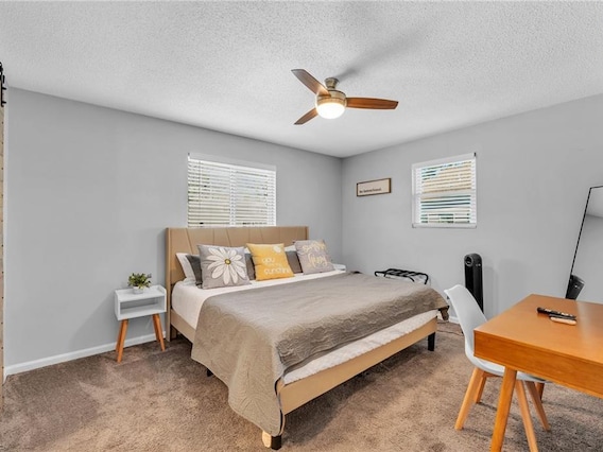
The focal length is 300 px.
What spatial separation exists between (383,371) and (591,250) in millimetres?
2247

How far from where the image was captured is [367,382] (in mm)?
2400

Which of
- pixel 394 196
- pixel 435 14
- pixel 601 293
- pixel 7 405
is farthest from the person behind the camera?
pixel 394 196

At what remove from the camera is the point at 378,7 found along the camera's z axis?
1.68 metres

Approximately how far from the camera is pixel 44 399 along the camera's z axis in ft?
7.25

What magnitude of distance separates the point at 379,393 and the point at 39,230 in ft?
10.7

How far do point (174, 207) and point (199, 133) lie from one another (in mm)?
977

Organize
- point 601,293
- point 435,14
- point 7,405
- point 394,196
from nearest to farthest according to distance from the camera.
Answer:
point 435,14
point 7,405
point 601,293
point 394,196

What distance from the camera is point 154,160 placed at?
11.1 feet

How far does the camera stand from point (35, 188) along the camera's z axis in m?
2.73

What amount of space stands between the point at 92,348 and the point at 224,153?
2595 mm

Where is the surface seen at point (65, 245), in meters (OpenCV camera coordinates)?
(-2.25, 0.19, 2.88)

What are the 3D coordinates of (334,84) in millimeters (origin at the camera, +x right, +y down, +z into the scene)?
(280, -1175, 2467)

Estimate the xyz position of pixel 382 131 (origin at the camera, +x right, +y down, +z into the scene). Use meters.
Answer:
(1.06, -1.23, 3.85)

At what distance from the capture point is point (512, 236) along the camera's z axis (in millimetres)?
3362

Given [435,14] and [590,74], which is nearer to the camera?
[435,14]

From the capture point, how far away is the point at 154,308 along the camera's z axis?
3.07 meters

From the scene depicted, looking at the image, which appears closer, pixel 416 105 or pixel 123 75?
pixel 123 75

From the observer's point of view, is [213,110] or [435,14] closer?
[435,14]

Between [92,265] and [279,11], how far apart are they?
286 cm

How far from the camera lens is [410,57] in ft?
7.13

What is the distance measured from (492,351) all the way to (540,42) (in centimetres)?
208

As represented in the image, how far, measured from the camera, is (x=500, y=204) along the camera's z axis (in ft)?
11.4
